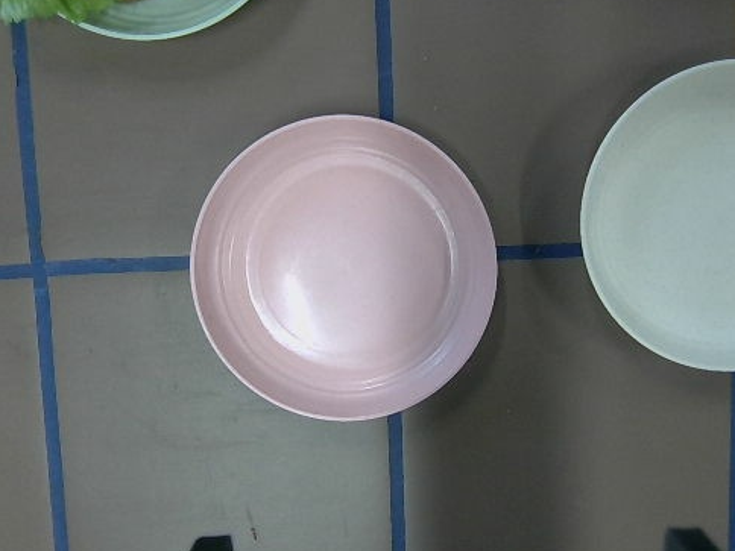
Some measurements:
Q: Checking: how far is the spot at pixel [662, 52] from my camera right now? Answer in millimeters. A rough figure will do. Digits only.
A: 469
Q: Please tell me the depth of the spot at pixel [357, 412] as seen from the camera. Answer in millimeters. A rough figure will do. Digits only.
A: 481
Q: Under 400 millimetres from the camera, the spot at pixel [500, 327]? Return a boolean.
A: False
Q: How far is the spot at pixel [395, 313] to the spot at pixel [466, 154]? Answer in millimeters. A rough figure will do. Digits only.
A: 119
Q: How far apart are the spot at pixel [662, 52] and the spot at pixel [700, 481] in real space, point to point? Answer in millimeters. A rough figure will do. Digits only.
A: 300
